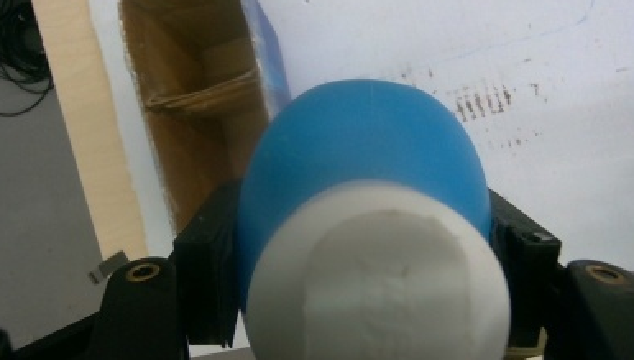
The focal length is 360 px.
1. Estimate how far from the lens the point at (557,211) is. Measure in cm. Return JSON.
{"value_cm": 43.1}
2. How far off is the point at (306,81) from whoever took this picture? Measure in cm. Return JSON.
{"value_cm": 44.0}
3. In this picture, how far from the camera is the point at (549,281)? Measure in cm. Return JSON.
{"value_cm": 7.8}
4. Please verify whether the lens is less than 20 cm from the point at (248,79). Return JSON.
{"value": false}
5. distance the point at (306,81) and the point at (557,211)
Measure in cm. Return JSON.
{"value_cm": 34.3}
6. More than 62 cm between the camera and the point at (601,104)? Return JSON.
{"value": false}
